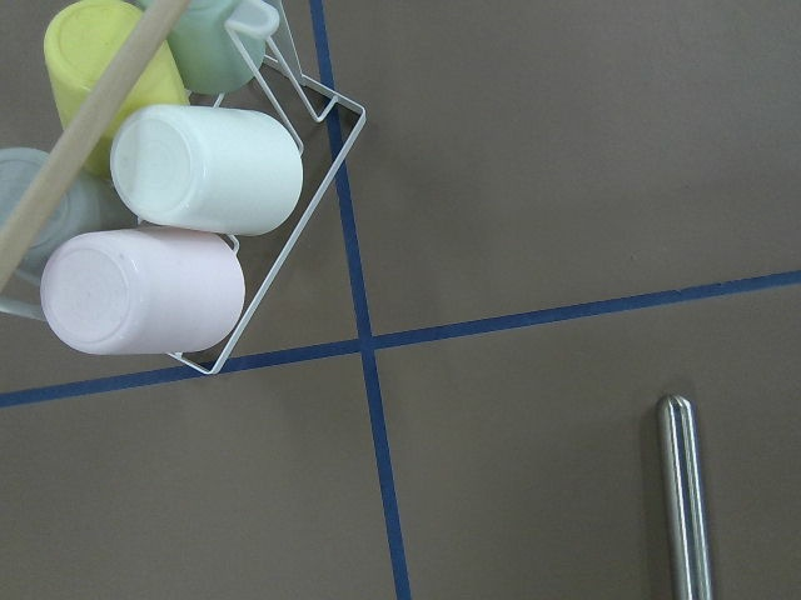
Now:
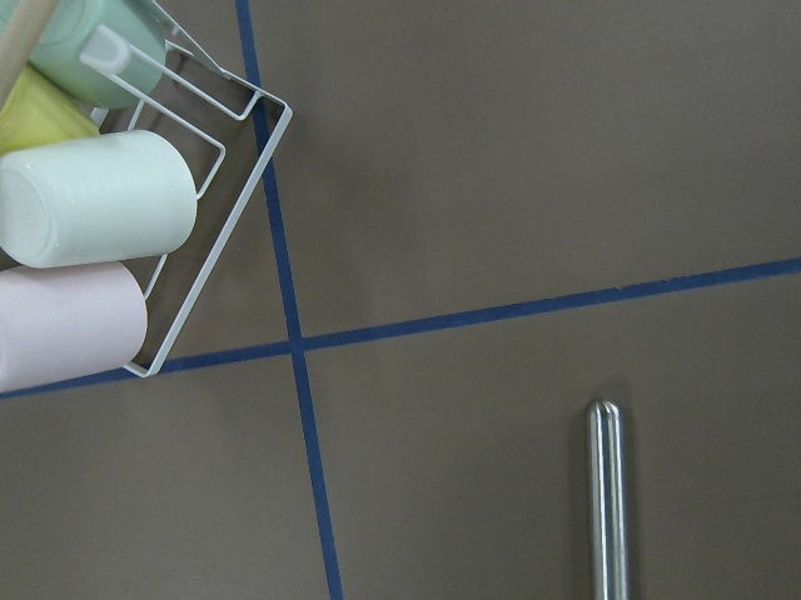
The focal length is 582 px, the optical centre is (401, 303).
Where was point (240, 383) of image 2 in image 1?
[307, 382]
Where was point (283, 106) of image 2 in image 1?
[359, 111]
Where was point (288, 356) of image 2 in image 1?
[358, 355]
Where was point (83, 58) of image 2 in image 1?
[229, 23]
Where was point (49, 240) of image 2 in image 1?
[185, 194]
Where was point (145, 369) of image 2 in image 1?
[208, 368]
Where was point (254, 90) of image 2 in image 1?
[332, 95]
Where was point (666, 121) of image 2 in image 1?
[712, 142]
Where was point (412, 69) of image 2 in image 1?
[481, 86]
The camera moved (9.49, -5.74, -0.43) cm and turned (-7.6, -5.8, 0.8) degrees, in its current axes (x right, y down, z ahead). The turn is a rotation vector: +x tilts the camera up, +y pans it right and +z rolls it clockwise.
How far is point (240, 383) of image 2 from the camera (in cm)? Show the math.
Same point in image 1: (307, 382)
Lens distortion: small
With the camera's turn undone = (307, 382) rotated by (7.6, 5.8, -0.8) degrees = (368, 305)
Parallax in x = 368 - 240 = 128 px
Pixels from centre = 368 - 401 = -33 px
Depth = (focal length * move right - pixels from centre * move ahead) / parallax = (582 * 9.49 - (-33) * (-0.43)) / 128 = (5523.18 - 14.19) / 128 = 5508.99 / 128 = 43.0 cm
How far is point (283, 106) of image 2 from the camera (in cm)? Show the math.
Same point in image 1: (359, 111)
Lens distortion: small
With the camera's turn undone = (359, 111) rotated by (7.6, 5.8, -0.8) degrees = (414, 22)
Parallax in x = 414 - 283 = 131 px
Pixels from centre = 414 - 401 = 13 px
Depth = (focal length * move right - pixels from centre * move ahead) / parallax = (582 * 9.49 - 13 * (-0.43)) / 131 = (5523.18 - (-5.59)) / 131 = 5528.77 / 131 = 42.2 cm
